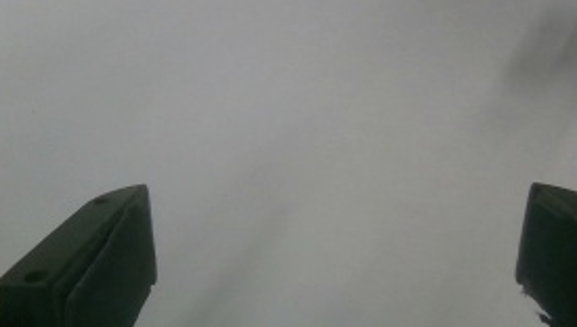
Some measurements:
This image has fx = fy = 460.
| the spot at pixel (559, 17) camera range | 30 cm |
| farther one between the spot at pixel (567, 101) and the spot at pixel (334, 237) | The spot at pixel (567, 101) |
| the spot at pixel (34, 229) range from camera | 16 cm |
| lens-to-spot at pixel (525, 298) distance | 19 cm |
